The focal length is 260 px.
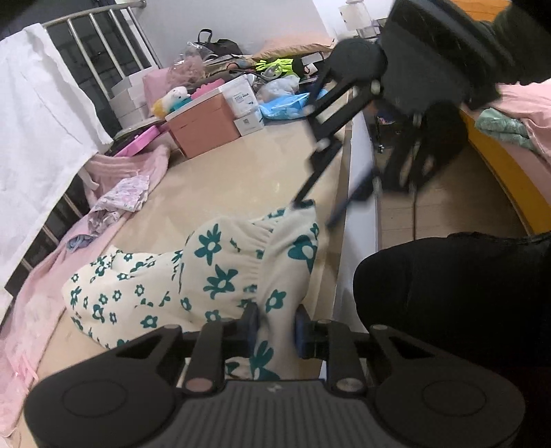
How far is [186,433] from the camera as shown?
0.133 ft

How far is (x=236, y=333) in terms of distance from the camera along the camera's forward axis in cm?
10.6

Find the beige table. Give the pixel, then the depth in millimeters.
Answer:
(240, 172), 441 millimeters

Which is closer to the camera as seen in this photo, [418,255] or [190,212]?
[418,255]

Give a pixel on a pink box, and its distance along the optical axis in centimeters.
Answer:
(203, 127), 60.7 centimeters

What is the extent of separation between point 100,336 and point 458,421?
336 mm

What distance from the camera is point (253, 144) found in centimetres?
53.3

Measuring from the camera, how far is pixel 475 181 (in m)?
1.03

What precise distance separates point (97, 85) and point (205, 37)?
0.55 meters

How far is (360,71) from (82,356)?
0.45 m

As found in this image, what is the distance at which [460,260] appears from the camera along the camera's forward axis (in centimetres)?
27.2

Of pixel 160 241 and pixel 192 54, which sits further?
pixel 192 54

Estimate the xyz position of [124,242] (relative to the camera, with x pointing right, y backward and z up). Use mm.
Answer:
(-307, -459, 14)

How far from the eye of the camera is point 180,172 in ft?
2.06

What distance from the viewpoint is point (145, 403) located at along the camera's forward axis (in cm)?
4.7

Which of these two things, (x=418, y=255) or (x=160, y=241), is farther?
(x=160, y=241)

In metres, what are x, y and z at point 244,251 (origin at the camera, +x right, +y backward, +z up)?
(-0.023, -0.188, -0.001)

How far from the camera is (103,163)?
2.168ft

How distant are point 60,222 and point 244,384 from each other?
3.102 ft
